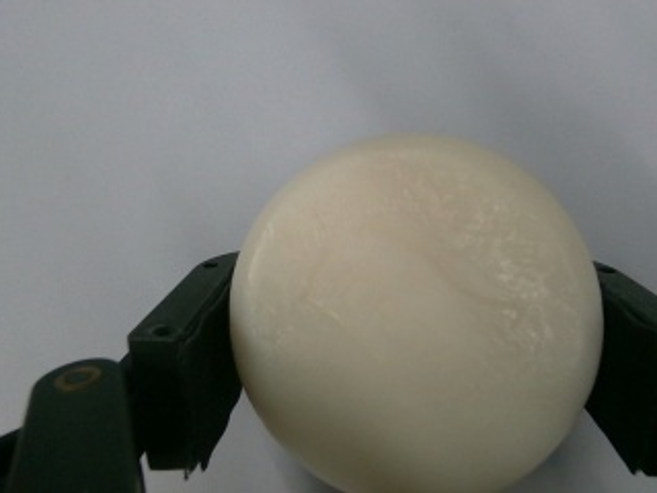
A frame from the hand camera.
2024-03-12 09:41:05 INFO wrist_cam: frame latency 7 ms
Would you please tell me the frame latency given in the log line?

The frame latency is 7 ms.

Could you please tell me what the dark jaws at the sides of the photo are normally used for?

Gripping and holding objects

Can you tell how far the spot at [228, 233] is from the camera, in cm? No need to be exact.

13

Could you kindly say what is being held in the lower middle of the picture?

A smooth, round, cream object, possibly soap

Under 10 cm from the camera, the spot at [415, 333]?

Yep.

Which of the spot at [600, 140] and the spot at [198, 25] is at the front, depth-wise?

spot at [600, 140]

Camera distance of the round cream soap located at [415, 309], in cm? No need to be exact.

7

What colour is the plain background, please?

The background is a pale grey.

